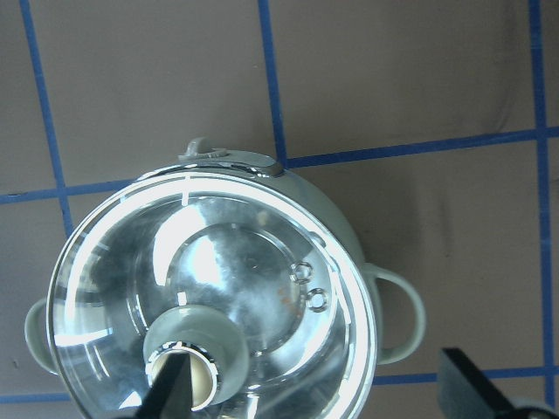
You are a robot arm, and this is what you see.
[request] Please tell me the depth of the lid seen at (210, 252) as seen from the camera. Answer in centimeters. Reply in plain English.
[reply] Looking through the camera, the lid seen at (210, 252) is about 33.3 cm away.
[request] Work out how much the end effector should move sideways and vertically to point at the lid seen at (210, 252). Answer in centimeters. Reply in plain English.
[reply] For the TCP to aim directly at the lid seen at (210, 252), the required in-plane correction is 7.1 cm to the left and 0.7 cm up.
